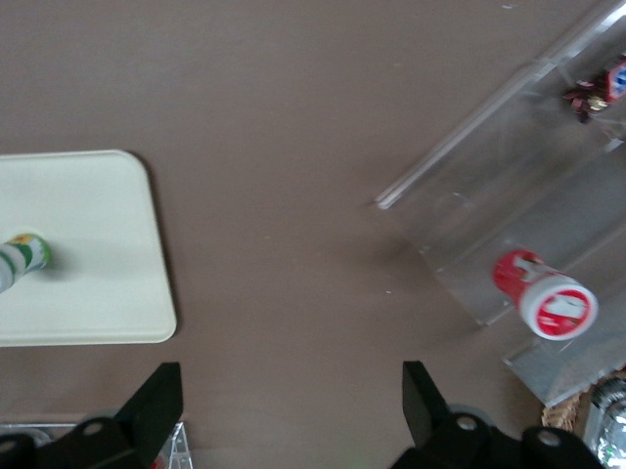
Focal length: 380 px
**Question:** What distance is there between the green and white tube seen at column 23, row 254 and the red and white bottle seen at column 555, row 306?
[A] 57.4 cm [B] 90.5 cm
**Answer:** A

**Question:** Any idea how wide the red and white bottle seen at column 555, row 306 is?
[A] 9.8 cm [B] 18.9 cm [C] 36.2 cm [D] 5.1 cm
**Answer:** D

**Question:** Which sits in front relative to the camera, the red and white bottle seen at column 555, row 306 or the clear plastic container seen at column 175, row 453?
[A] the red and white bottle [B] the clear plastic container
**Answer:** A

